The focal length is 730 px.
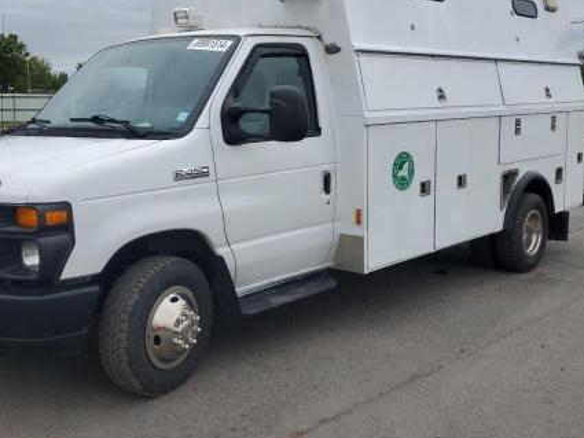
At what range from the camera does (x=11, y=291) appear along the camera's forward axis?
149 inches

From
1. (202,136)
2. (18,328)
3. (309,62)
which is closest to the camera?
(18,328)

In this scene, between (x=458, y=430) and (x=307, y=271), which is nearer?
(x=458, y=430)

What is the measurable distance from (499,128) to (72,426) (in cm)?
470

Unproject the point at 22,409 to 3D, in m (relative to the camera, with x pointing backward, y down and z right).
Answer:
(-4.29, 1.13, -1.59)

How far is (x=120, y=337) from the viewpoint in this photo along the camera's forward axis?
4100mm

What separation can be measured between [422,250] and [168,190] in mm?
2586

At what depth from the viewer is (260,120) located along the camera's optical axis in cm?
493

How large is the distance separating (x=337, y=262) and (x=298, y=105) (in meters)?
1.56

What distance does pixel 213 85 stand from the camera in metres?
4.59

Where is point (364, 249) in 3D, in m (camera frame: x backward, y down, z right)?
(-5.43, 0.22, 0.54)

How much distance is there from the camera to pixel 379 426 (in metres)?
4.11

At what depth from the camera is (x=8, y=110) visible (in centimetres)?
3997

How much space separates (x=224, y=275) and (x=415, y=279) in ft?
10.2

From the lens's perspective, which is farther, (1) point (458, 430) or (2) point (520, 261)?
(2) point (520, 261)

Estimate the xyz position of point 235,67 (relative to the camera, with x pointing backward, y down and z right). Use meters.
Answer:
(-4.72, -0.99, -0.37)

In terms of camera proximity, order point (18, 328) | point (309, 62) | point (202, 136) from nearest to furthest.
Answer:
point (18, 328)
point (202, 136)
point (309, 62)

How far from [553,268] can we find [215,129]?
4795mm

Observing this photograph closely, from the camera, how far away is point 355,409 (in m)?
4.31

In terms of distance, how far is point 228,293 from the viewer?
15.6ft

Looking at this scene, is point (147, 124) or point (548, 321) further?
point (548, 321)

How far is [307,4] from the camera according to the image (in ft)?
17.7

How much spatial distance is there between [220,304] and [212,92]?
1.39 m
